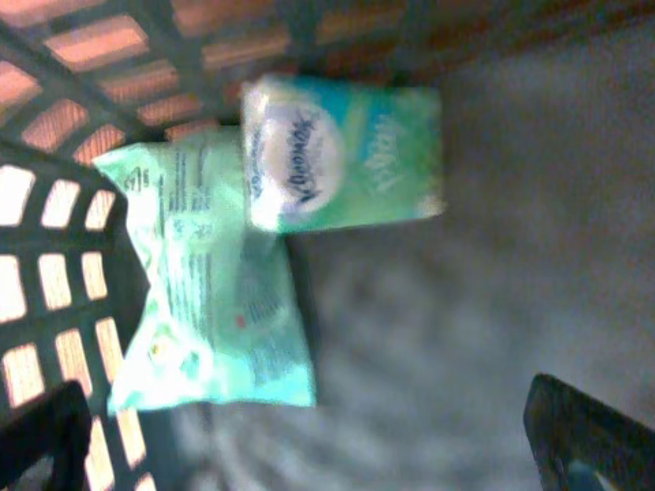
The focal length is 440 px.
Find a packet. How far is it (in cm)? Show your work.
Position in the image: (219, 352)
Edge pixels: (196, 135), (211, 400)
Size in pixels = √((211 − 196)² + (400 − 135)²) = 265 px
Real size ≈ 10.1 cm
Depth = focal length × real size ÷ size in pixels = 440 × 10.1 ÷ 265 = 16.8 cm
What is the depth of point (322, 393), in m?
0.204
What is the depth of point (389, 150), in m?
0.159
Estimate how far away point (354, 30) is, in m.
0.137
